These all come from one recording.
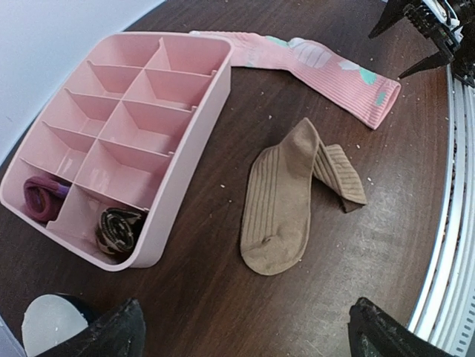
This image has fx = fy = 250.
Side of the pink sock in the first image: right.
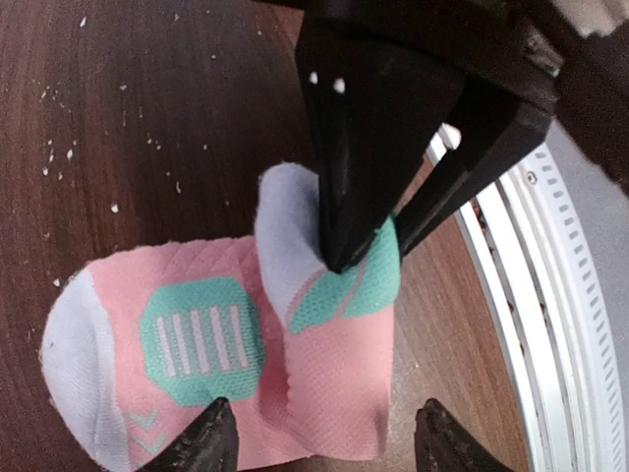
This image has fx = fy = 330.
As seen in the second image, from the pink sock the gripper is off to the right.
